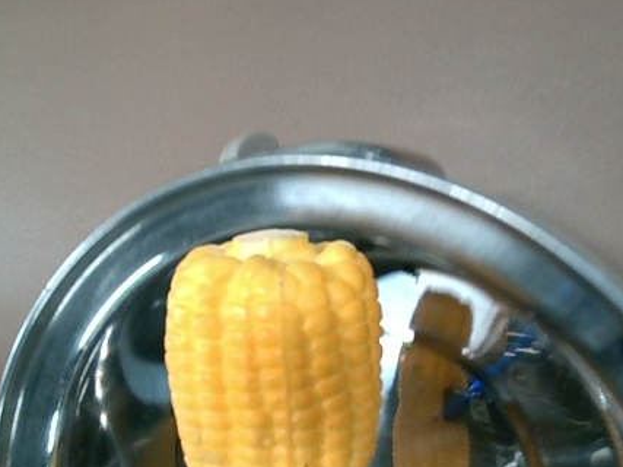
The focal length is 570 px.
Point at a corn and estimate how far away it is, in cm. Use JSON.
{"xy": [273, 310], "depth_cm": 10.8}
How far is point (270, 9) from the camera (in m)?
0.306
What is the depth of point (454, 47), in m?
0.266
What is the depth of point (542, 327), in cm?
14.0
